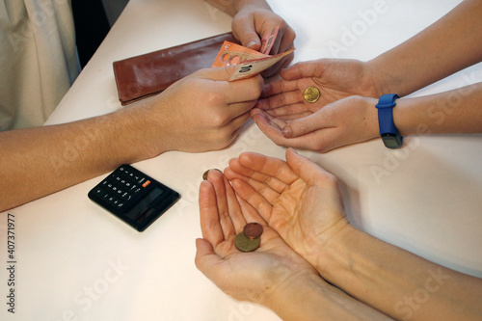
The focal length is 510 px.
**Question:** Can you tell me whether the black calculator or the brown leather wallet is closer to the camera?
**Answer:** Pretty sure it's the black calculator.

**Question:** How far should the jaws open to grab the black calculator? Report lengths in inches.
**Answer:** Roughly 2.4 inches.

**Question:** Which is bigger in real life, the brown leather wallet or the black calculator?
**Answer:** The brown leather wallet comes out bigger.

